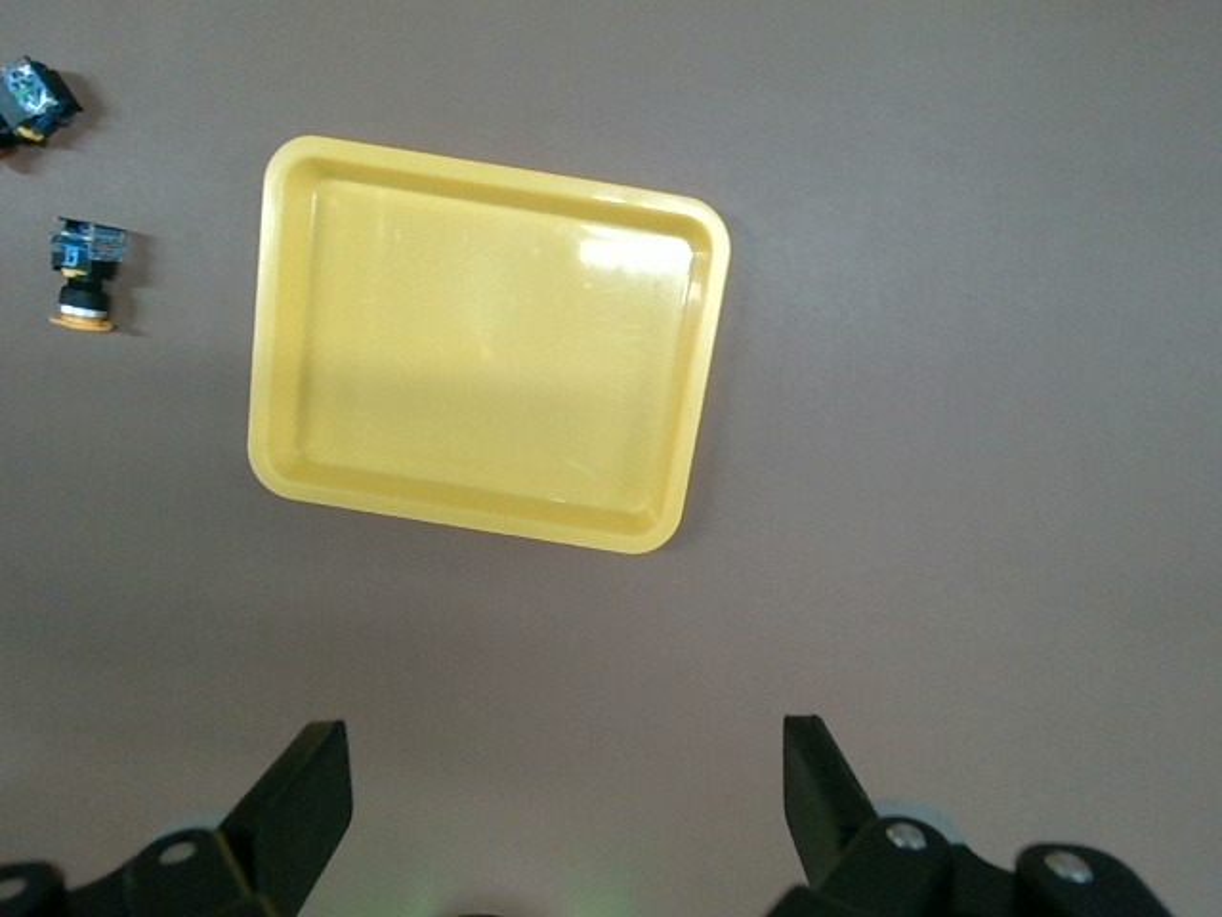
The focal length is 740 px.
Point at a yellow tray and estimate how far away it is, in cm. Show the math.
Pixel: (485, 335)
Edge pixels: (256, 309), (704, 382)
Size in the image = √((704 - 256)² + (382 - 309)²) = 454 px
Actual size ≈ 33.1 cm
Depth = focal length · actual size / size in the image = 740 · 33.1 / 454 = 54.0 cm
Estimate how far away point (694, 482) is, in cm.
57.8
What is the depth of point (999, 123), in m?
0.520
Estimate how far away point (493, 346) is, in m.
0.563
